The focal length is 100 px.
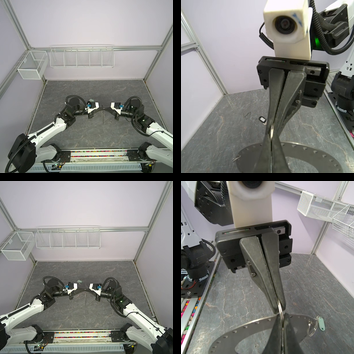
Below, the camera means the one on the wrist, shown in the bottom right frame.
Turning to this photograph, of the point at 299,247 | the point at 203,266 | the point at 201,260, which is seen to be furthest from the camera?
the point at 299,247

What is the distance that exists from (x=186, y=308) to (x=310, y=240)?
2.720ft

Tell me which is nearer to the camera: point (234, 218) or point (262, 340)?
point (234, 218)

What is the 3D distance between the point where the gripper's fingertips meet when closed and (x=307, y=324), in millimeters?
44

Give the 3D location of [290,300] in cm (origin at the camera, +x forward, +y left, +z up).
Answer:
(43.0, -10.5, -13.7)

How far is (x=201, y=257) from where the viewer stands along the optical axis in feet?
1.315

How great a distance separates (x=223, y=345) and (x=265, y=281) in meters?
0.082

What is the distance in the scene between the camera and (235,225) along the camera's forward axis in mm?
132

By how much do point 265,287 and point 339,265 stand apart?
70.0cm

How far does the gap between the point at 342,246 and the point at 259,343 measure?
691 mm

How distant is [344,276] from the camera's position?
0.557 m

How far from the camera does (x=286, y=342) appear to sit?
0.064 meters

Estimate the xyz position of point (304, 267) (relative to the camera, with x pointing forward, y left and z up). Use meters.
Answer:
(0.647, -0.264, 0.004)

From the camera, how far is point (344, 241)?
574 mm

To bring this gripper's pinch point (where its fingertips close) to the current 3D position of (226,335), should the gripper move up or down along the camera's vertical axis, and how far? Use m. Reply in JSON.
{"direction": "down", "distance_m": 0.019}

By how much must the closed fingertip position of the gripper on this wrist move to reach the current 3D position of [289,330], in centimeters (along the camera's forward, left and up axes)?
(-2.3, -0.2, 0.4)

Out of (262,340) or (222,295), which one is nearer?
(262,340)

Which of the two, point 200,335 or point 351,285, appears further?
point 351,285

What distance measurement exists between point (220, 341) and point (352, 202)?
0.814 meters

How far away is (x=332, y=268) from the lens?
2.129ft

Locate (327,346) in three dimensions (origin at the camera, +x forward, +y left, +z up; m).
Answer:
(0.308, -0.204, -0.249)

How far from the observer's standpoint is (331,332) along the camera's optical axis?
33.9 cm

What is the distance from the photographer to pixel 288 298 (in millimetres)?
438

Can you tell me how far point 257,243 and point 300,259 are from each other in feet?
2.182

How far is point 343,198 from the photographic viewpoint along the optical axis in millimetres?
560

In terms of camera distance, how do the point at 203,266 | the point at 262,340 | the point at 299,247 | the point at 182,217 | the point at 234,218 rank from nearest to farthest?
the point at 234,218 < the point at 262,340 < the point at 182,217 < the point at 203,266 < the point at 299,247

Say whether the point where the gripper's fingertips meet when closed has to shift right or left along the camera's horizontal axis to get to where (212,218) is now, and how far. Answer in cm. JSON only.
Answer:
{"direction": "left", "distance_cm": 11.1}
